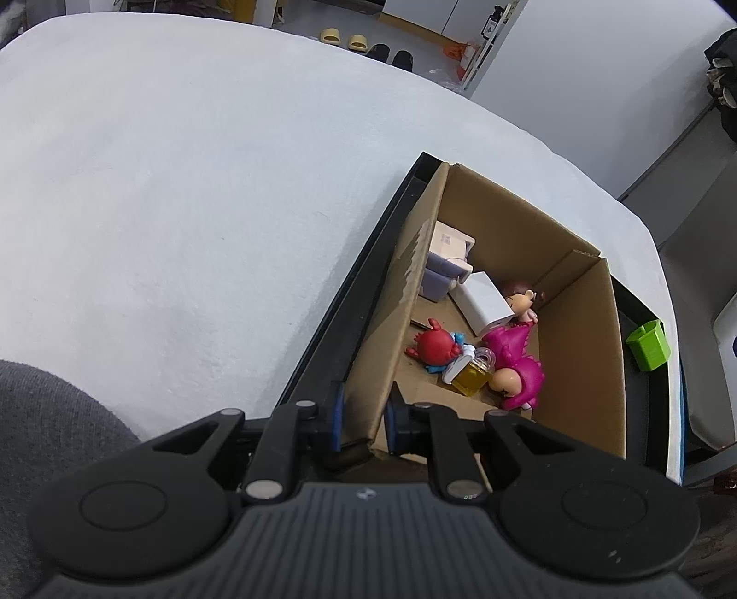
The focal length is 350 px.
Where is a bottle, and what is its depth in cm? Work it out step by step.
Position in the image: (477, 373)
Edge pixels: (460, 392), (492, 352)
Span in the image = sqrt((492 - 460)^2 + (392 - 352)^2) = 51 px
Actual span ≈ 3.3 cm
Distance = focal length * actual span / span in the image = 350 * 3.3 / 51 = 22.6 cm
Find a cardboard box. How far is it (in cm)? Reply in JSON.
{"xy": [576, 344], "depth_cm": 21.6}
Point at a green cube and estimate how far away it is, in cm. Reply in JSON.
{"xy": [648, 344], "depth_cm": 30.0}
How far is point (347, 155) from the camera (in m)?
0.324
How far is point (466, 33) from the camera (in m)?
1.755
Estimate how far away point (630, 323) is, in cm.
35.3
